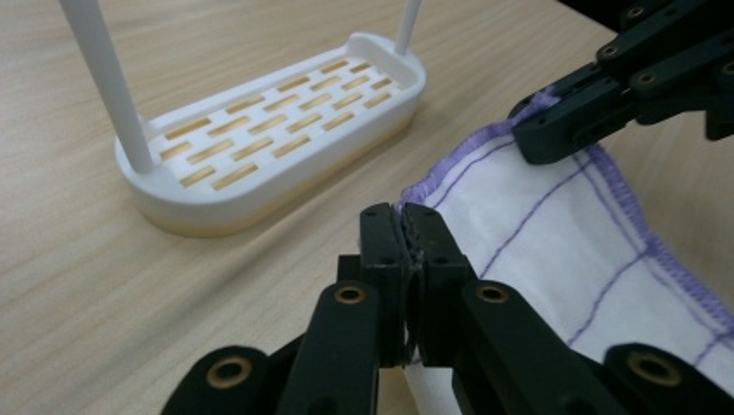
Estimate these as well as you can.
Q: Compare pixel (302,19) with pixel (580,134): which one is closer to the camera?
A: pixel (580,134)
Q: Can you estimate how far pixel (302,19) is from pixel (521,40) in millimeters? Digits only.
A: 189
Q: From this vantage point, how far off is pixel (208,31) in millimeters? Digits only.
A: 239
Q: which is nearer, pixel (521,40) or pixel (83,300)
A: pixel (83,300)
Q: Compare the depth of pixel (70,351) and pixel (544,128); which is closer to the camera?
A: pixel (70,351)
